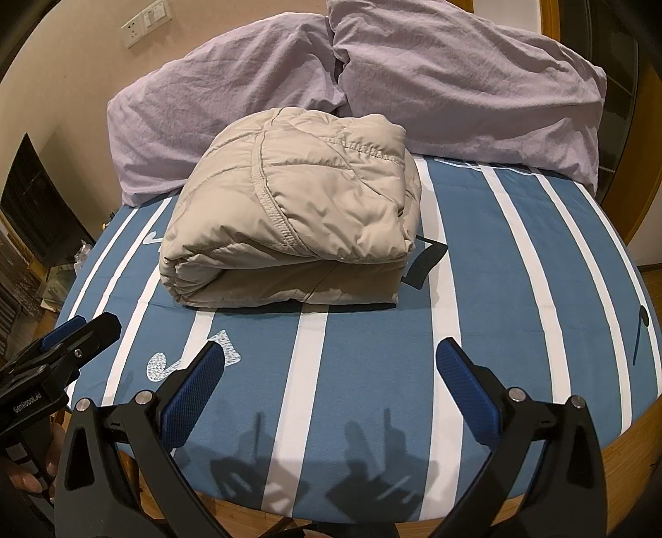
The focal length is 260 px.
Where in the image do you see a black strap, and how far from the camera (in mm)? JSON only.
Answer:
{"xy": [428, 260], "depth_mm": 262}

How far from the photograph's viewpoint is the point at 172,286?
24.2 centimetres

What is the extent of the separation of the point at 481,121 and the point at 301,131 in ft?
1.028

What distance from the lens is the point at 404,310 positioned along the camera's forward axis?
0.760 feet

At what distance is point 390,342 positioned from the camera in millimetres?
214

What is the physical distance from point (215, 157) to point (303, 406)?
0.280m

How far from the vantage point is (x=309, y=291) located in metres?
0.231

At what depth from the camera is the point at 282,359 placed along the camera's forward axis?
220mm

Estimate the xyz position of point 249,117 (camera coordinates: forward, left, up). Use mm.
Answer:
(308, 115, 221)

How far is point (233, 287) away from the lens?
0.771ft

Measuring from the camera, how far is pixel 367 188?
0.205 m

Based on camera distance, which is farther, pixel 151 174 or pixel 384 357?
pixel 151 174

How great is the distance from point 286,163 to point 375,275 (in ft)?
0.409

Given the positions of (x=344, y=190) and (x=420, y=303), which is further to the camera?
(x=420, y=303)

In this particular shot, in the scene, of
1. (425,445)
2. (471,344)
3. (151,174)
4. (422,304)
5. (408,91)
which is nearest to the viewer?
(425,445)

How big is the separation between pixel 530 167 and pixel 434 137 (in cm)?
21.8

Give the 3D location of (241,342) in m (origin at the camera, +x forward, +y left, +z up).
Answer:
(0.237, 0.087, -0.070)

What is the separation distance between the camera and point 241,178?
0.205m
